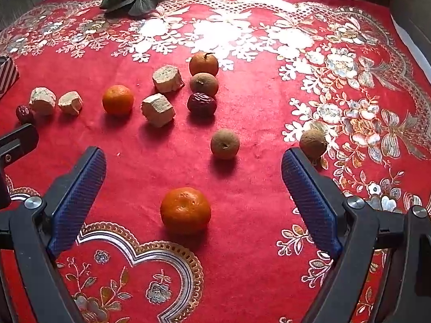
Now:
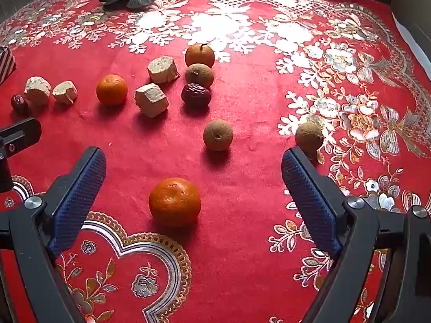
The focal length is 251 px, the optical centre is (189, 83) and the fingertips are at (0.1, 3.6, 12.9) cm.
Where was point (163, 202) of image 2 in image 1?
[175, 211]
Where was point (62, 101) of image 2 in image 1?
[68, 111]
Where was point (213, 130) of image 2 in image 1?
[220, 139]
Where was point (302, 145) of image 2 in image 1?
[306, 150]
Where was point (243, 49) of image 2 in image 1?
[246, 56]
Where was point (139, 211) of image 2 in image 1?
[151, 220]
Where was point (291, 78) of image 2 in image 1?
[294, 84]
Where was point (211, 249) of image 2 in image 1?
[222, 254]
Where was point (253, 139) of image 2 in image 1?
[258, 147]
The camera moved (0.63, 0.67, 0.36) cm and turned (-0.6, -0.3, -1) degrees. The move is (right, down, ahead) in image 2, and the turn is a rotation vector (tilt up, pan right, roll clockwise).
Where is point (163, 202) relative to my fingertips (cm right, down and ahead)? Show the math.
Match in image 1: (175, 211)
Lens distortion: noticeable, but triangulation still works here
Without the rotation = (175, 211) rotated by (0.6, 0.3, 1) degrees = (174, 207)
Parallax in x = 174 - 163 = 11 px
Pixels from centre = 174 - 189 = -15 px
Depth = (focal length * move right - pixels from centre * move ahead) / parallax = (251 * 0.63 - (-15) * 0.36) / 11 = (158.13 - (-5.4)) / 11 = 163.53 / 11 = 14.9 cm
Right of the camera: about -1.7 cm
Down from the camera: about 7.7 cm
From the fingertips = (right, down, depth) - fingertips = (-1.7, 7.7, 14.9) - (0.1, 3.6, 12.9) = (-1.8, 4.1, 2.0) cm
Would closing now pinch that exact spot? no
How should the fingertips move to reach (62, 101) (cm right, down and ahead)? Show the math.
Match in image 1: (68, 111)
Lens distortion: too large to triangulate
Estimated depth: about 24.5 cm
Right of the camera: about -13.6 cm
Down from the camera: about 1.8 cm
From the fingertips = (right, down, depth) - fingertips = (-13.6, 1.8, 24.5) - (0.1, 3.6, 12.9) = (-13.7, -1.8, 11.6) cm
Would closing now pinch that exact spot? no
